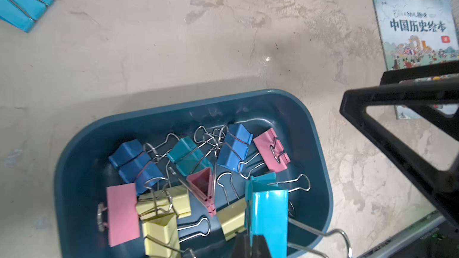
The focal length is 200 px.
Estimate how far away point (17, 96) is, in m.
0.203
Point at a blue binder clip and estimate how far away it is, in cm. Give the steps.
Pixel: (239, 137)
Opposite edges: (225, 167), (240, 124)
Apparent size = sqrt((240 - 225)^2 + (167 - 124)^2) = 46 px
Actual size: about 5.3 cm
Distance from the camera = focal length * actual size / apparent size = 200 * 5.3 / 46 = 23.0 cm
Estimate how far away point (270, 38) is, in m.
0.300
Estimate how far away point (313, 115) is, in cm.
30.2
